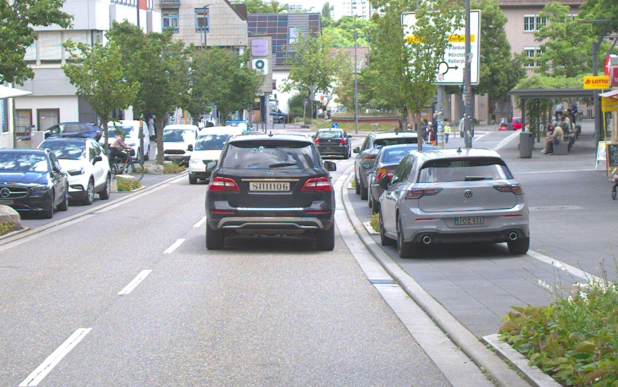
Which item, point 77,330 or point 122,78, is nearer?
point 77,330

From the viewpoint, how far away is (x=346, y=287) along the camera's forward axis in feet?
53.9

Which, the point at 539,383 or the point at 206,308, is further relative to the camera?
the point at 206,308

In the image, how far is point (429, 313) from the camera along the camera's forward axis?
13.9 metres

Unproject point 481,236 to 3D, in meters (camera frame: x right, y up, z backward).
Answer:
(2.27, -0.56, -19.26)

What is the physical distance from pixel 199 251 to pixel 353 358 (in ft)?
35.7

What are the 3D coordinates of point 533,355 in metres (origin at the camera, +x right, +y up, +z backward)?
(1.52, -1.09, -9.95)

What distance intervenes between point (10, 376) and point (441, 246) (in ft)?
34.9

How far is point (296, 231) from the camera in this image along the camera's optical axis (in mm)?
20874

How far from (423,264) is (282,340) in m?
7.15

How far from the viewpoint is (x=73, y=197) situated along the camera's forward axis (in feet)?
106

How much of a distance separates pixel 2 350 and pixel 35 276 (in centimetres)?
673

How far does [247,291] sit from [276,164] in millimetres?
5157

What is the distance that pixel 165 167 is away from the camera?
53.6m

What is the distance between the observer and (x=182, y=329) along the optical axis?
12209 millimetres

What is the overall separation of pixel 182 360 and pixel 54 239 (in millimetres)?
14822

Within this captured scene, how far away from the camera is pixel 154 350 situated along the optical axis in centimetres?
1094

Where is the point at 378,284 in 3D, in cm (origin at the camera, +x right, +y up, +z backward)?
(79, -103, -1669)

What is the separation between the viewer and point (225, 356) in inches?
424

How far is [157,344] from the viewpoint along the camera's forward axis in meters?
11.4

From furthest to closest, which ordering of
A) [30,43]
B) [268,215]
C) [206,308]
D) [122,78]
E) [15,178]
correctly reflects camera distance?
[122,78]
[15,178]
[30,43]
[268,215]
[206,308]

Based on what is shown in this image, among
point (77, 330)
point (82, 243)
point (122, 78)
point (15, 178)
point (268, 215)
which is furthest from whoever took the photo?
point (122, 78)
